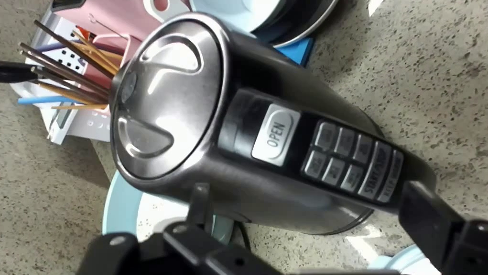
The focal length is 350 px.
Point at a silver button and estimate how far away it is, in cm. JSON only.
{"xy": [335, 167], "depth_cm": 17.9}
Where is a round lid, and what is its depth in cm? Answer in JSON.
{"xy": [167, 85], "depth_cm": 21.3}
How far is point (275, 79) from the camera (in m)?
0.203
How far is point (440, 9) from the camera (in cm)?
36.6
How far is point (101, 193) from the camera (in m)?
0.640
